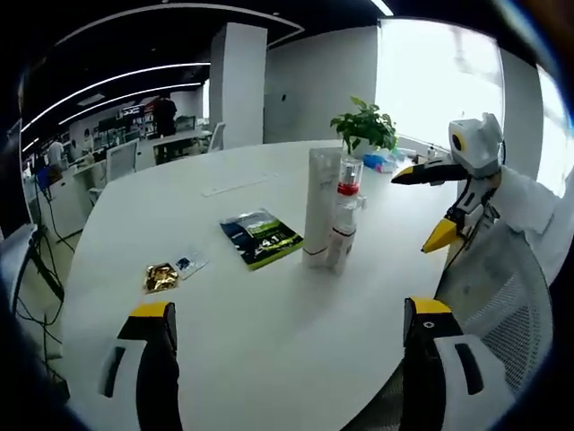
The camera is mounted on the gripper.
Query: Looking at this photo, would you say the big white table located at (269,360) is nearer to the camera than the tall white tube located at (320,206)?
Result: yes
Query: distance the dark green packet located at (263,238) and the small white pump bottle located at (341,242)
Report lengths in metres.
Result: Roughly 0.162 metres in a straight line.
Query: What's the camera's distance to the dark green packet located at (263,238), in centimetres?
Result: It's about 36.0 centimetres away.
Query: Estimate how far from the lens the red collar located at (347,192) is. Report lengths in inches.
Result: 10.5 inches.
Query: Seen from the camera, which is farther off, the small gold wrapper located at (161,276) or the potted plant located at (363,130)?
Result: It's the potted plant.
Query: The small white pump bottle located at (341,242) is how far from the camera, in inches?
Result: Depth: 10.0 inches.
